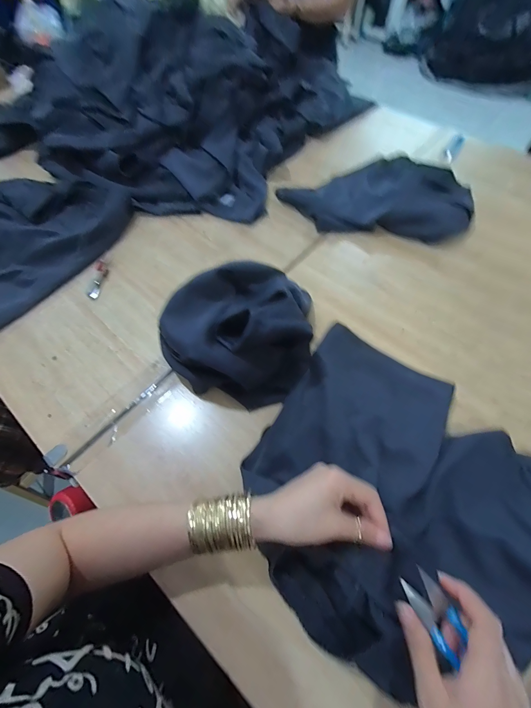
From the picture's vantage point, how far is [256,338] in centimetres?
39.9

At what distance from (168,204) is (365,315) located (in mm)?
490

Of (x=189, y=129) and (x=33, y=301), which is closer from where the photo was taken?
(x=33, y=301)

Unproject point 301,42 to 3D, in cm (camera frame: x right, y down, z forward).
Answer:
(12.1, -104.4, 101.8)

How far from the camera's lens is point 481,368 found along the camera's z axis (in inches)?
19.21

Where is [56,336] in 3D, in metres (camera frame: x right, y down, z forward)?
(-0.354, -0.030, 0.516)

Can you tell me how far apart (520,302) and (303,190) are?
0.48 meters

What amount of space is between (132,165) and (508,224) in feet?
3.00

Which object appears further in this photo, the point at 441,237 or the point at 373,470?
the point at 441,237

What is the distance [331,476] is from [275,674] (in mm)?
223

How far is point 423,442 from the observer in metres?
0.40

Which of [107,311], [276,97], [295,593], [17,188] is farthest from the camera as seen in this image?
[276,97]

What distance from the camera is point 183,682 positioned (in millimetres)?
308

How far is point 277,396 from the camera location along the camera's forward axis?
459 millimetres

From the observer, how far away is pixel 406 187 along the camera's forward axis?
630 millimetres

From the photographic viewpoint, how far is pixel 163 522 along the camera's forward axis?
309mm

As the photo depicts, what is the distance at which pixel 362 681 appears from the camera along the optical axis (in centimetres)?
31.2

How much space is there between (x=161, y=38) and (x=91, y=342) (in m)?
0.71

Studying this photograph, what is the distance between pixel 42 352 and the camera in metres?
0.50

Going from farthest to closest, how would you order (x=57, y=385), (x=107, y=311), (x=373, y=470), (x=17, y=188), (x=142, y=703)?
1. (x=17, y=188)
2. (x=107, y=311)
3. (x=57, y=385)
4. (x=373, y=470)
5. (x=142, y=703)

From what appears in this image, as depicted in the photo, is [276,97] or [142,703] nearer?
[142,703]

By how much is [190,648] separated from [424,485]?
1.060ft

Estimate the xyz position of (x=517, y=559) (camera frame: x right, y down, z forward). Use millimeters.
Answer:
(283, 231, 342)
